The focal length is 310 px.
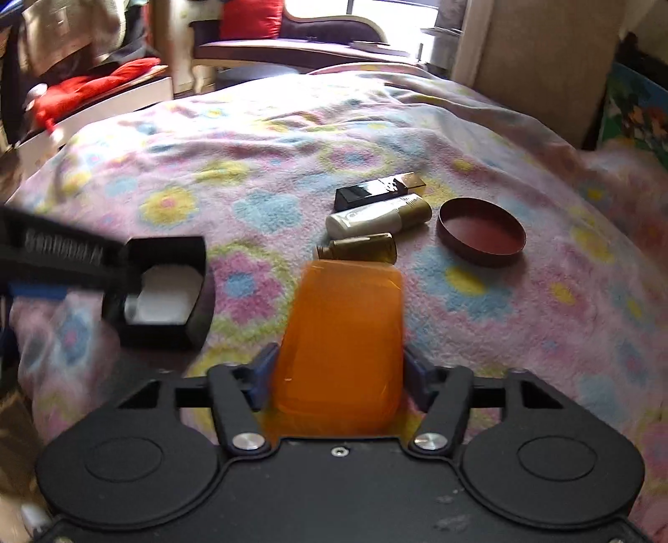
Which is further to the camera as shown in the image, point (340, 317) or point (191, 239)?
point (191, 239)

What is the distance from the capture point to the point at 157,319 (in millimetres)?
163

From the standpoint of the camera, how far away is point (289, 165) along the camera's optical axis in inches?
11.47

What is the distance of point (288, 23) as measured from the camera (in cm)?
151.7

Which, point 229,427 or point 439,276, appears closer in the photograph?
point 229,427

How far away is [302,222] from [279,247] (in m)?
0.032

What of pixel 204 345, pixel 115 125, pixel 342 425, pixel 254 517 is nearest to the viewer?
pixel 254 517

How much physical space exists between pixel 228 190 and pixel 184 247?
96mm

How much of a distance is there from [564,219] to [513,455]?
312 mm

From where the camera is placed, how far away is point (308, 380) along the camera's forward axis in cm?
11.4

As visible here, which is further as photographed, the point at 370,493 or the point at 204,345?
the point at 204,345

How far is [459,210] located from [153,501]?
0.880 feet

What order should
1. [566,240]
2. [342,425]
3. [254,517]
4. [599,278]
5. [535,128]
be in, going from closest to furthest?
[254,517], [342,425], [599,278], [566,240], [535,128]

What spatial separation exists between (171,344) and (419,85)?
71.0 centimetres

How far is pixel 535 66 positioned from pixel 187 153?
80.0cm

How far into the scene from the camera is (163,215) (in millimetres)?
221

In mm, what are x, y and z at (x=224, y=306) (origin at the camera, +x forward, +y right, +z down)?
(175, -69, 18)

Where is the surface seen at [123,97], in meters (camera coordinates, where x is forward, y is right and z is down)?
(0.524, -0.531, -0.436)

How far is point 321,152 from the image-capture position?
1.001 ft

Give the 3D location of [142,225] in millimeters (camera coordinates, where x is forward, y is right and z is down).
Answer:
(211, -159, -41)

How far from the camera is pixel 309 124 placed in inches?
15.53

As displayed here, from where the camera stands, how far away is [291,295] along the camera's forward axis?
0.185 metres

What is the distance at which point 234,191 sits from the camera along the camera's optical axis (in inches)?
9.98
